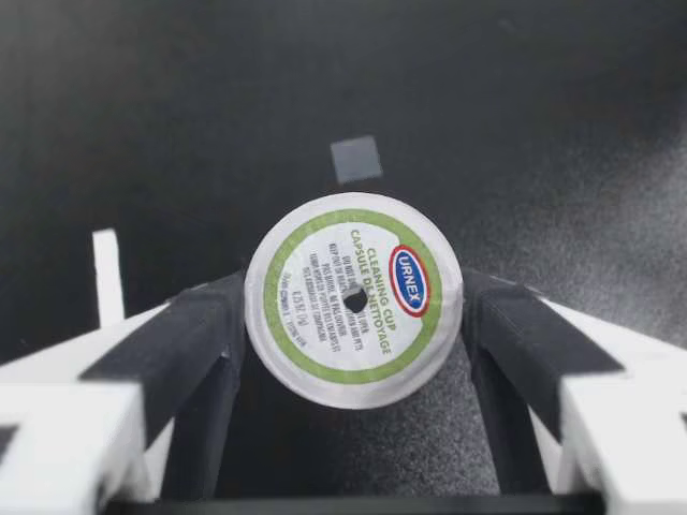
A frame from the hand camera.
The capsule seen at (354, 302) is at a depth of 0.123 m.
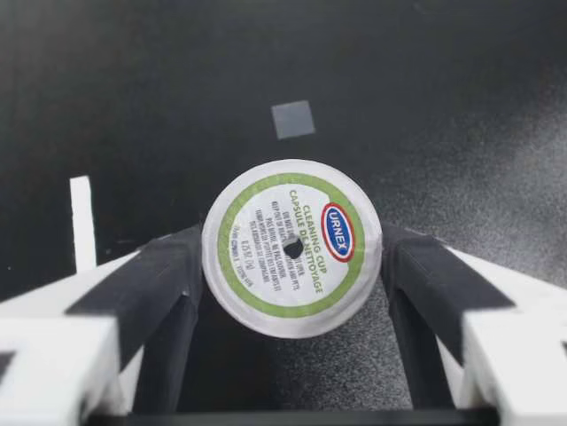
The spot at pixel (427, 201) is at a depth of 0.257 m.
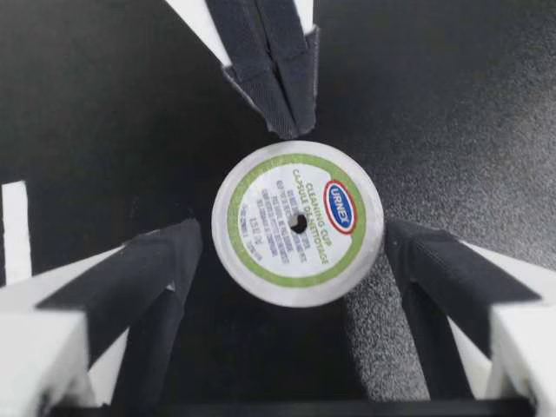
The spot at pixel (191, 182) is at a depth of 0.197 m.
